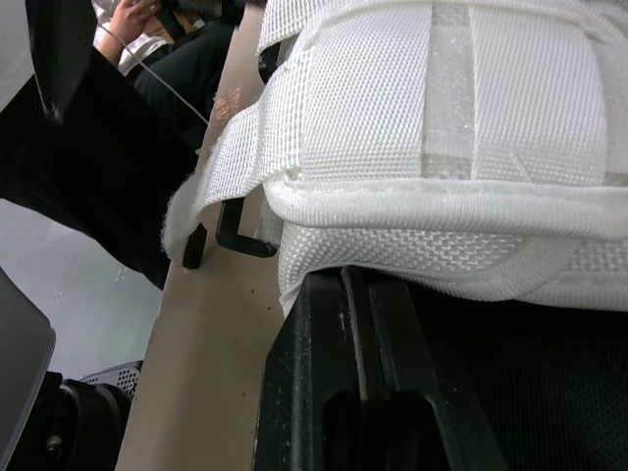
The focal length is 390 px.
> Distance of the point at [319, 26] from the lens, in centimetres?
8.3cm.
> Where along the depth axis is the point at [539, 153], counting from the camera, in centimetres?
That's 6.4cm.
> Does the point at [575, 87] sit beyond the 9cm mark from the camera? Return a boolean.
False
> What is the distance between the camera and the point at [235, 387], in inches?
The depth is 5.8in.
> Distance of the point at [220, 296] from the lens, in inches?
The point at [220, 296] sits about 6.9in away.
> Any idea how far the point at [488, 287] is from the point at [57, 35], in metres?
Somewhere around 0.141m.
